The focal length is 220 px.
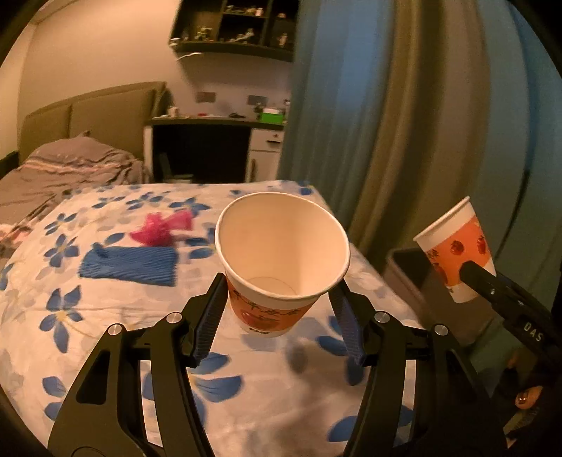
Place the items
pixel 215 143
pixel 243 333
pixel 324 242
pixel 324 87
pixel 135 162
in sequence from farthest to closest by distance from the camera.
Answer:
pixel 215 143 → pixel 135 162 → pixel 324 87 → pixel 243 333 → pixel 324 242

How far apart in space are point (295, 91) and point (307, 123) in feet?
1.101

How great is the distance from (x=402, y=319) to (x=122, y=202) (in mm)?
645

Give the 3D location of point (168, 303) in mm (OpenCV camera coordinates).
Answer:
(-143, 103, 240)

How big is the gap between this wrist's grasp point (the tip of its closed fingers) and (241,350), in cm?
13.5

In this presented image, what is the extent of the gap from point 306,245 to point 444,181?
0.465 m

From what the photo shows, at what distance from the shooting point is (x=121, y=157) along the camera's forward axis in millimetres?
1123

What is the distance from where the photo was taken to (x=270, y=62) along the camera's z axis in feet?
4.969

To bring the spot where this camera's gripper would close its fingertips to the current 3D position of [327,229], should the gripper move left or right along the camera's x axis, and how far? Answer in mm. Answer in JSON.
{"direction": "right", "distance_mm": 28}

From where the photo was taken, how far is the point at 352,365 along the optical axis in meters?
0.201

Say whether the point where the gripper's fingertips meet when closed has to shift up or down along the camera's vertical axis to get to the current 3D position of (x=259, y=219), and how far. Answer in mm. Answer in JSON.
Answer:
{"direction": "up", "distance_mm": 37}

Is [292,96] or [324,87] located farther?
[292,96]

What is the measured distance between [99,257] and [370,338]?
394 mm

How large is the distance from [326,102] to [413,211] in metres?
0.597

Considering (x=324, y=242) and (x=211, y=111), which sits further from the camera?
(x=211, y=111)

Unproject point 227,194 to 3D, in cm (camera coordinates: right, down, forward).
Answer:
(-14.0, -8.0, 56.9)

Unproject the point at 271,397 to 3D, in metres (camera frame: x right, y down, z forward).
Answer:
(-0.007, 0.170, 0.160)

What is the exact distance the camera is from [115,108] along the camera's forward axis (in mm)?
1122

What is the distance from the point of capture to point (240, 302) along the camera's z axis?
0.101m

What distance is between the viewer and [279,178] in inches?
55.25

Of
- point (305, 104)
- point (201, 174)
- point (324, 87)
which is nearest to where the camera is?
point (324, 87)

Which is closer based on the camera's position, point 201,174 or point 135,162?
point 135,162

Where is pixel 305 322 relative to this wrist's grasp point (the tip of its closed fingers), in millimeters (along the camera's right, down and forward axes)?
(34, 91, 123)

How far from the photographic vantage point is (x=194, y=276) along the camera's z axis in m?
0.293

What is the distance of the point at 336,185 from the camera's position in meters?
0.732

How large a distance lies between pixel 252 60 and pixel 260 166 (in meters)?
1.043

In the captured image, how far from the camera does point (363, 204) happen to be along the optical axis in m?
0.603
